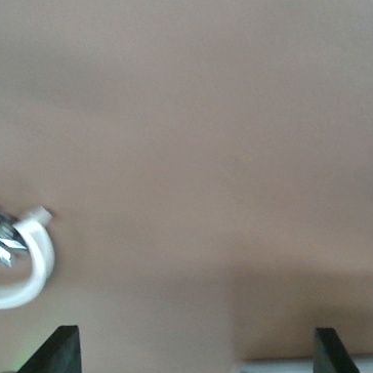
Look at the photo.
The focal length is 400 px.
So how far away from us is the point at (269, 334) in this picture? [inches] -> 19.6 in from the camera.
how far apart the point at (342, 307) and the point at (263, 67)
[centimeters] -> It comes to 30.8 cm.
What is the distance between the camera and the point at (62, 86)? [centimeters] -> That's 36.0 cm.
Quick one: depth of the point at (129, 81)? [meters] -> It's 0.352 m away.
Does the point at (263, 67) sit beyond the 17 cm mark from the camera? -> Yep
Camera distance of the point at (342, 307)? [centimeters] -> Its depth is about 46.5 cm.
